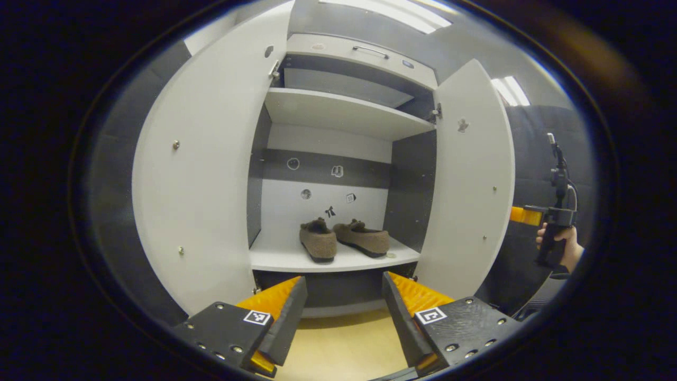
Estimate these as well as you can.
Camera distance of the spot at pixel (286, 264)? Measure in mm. 354 mm
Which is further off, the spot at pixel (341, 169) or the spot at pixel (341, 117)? the spot at pixel (341, 169)
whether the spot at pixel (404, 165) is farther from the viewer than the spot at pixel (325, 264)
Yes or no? yes
